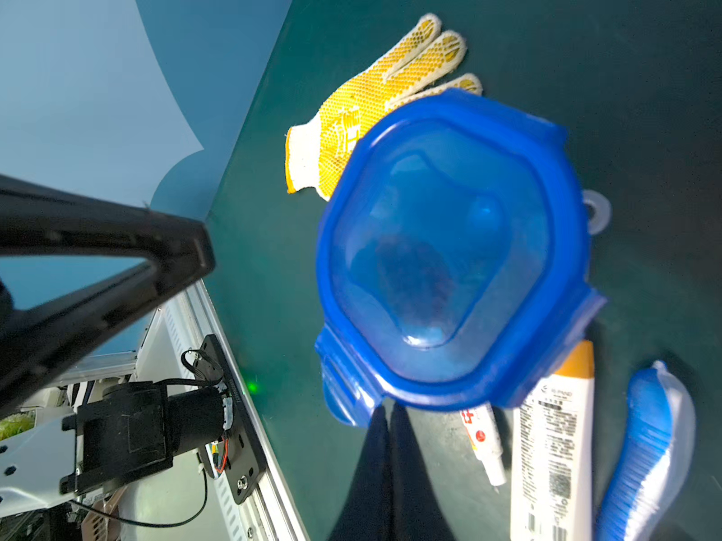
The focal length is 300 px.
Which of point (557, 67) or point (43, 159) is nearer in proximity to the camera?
point (557, 67)

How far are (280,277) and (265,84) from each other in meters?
0.276

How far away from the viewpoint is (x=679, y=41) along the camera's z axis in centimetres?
15.2

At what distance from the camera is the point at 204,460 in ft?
1.478

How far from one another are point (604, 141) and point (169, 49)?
497 millimetres

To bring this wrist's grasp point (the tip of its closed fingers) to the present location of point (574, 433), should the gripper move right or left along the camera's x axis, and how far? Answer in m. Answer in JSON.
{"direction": "right", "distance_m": 0.107}

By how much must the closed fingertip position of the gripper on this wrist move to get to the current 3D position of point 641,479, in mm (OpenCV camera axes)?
(131, 52, 49)

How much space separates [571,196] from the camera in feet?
0.224

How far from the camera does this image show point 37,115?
378 millimetres

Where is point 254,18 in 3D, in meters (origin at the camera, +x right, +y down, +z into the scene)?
(-0.147, -0.329, 0.419)

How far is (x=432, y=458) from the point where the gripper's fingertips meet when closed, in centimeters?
17.0

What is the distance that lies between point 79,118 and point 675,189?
596 mm

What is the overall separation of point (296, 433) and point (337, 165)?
0.271 metres

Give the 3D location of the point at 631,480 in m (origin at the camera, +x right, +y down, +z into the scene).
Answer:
(0.137, 0.099, 0.150)

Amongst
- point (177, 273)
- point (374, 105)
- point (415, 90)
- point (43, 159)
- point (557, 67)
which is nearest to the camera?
point (177, 273)

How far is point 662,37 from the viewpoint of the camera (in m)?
0.157

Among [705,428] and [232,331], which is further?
[232,331]

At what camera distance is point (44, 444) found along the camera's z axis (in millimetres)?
285

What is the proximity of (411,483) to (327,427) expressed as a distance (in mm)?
268

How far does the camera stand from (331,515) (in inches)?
11.82

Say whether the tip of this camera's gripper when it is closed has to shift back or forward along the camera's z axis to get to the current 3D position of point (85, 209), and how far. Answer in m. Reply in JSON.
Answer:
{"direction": "back", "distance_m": 0.025}

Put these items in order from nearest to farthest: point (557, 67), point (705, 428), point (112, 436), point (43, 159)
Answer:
1. point (705, 428)
2. point (557, 67)
3. point (112, 436)
4. point (43, 159)

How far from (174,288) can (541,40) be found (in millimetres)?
263

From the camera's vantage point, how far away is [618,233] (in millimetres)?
167

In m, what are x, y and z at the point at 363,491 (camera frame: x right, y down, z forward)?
(0.001, 0.043, 0.066)

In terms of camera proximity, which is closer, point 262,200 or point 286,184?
point 286,184

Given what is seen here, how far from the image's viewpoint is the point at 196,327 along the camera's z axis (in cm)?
50.6
